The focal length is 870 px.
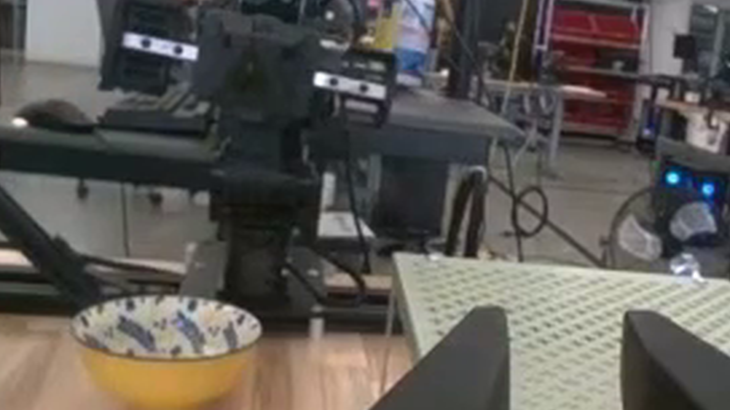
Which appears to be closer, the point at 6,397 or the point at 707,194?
the point at 6,397

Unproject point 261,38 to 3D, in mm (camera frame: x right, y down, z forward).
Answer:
(-62, -103, 549)

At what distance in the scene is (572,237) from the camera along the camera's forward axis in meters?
4.21

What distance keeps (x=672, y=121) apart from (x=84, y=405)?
16.176 feet

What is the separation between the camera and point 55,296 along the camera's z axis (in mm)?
759

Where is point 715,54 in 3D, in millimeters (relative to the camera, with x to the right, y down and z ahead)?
(2188, -939, 5180)

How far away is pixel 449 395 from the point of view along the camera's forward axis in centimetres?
8.0

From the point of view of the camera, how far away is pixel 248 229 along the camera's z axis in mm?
763

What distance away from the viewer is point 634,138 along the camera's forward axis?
5.40m

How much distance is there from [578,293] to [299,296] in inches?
13.87

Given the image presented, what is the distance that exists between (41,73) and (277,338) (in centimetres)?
478.5

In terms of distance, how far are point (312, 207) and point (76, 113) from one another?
67.8cm

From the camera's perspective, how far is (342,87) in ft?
2.05

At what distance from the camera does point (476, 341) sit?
0.09 metres

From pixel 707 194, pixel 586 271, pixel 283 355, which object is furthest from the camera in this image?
pixel 707 194

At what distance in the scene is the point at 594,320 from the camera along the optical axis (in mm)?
433

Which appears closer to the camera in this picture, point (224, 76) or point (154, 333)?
point (224, 76)

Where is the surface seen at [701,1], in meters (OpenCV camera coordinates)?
(2.144, -1.299, 5.285)

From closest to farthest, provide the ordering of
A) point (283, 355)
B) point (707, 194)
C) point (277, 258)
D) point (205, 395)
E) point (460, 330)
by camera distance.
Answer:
point (460, 330) → point (205, 395) → point (283, 355) → point (277, 258) → point (707, 194)

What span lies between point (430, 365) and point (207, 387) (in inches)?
20.63

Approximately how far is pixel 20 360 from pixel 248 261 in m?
0.19

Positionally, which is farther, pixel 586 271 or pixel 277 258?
pixel 277 258

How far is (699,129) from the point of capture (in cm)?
493.3
